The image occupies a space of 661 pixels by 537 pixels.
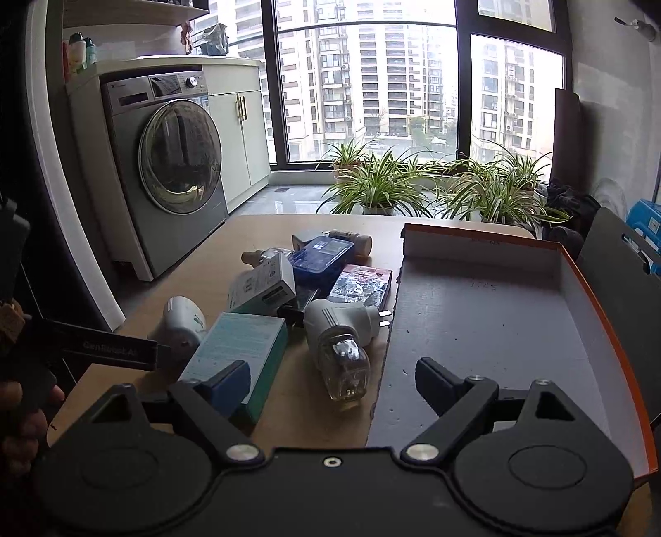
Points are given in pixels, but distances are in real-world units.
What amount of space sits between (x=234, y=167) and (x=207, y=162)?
34.4 cm

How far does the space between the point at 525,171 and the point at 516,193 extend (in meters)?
0.389

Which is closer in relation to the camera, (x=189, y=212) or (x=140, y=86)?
(x=140, y=86)

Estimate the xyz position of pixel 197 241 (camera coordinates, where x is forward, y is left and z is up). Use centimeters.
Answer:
(130.6, 61.4, 22.4)

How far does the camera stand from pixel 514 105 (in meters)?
1.400

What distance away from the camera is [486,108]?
1.474 m

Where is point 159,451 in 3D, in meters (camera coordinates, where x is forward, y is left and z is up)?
(0.051, 0.036, -0.034)

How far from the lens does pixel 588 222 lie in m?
0.937

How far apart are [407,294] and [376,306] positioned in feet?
0.194

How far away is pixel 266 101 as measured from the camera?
1765 mm

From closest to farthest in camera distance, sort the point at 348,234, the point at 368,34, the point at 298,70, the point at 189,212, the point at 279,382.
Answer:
the point at 279,382, the point at 348,234, the point at 189,212, the point at 368,34, the point at 298,70

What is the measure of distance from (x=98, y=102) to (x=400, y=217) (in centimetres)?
105.0

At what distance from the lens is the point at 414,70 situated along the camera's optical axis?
1474 millimetres

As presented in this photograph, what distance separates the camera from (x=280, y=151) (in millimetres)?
1960

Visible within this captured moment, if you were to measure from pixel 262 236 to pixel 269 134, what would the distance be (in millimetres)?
1742

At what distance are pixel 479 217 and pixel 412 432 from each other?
42.60 inches

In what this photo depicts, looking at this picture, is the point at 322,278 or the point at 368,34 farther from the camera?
the point at 368,34

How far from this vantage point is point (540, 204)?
115.3 cm

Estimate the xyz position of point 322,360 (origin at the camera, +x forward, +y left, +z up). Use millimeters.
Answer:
(246, 8, -57)

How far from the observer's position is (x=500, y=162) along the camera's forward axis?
1.416 m

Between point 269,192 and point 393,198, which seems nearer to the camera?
point 393,198

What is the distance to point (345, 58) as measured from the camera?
151.8 centimetres

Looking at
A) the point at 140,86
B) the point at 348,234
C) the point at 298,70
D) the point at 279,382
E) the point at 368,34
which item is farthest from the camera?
the point at 298,70
